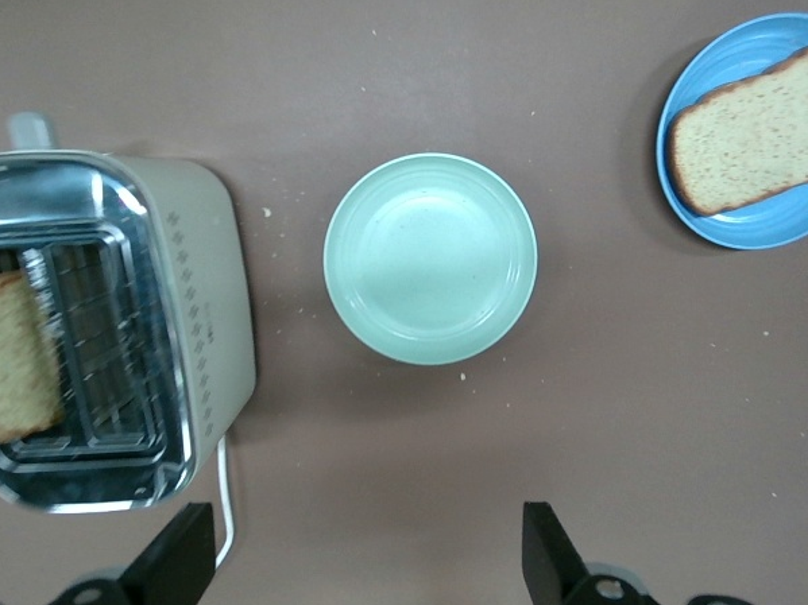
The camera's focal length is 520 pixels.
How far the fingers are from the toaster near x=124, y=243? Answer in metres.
0.255 m
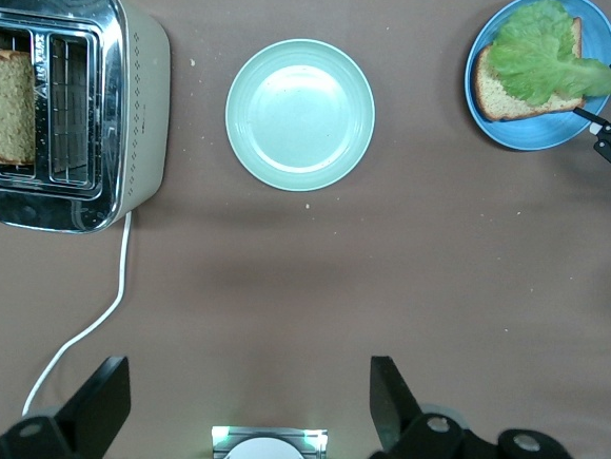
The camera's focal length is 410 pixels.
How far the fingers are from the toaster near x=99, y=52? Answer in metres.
0.335 m
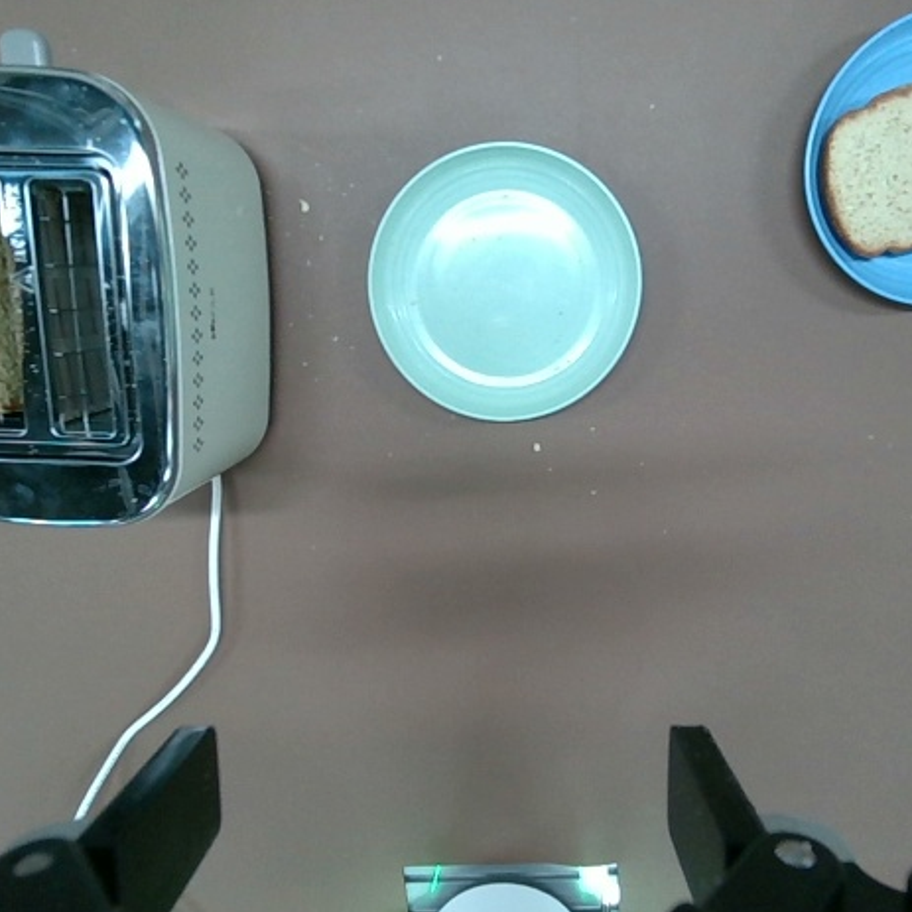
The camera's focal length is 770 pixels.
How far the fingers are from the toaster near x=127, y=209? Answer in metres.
0.357 m
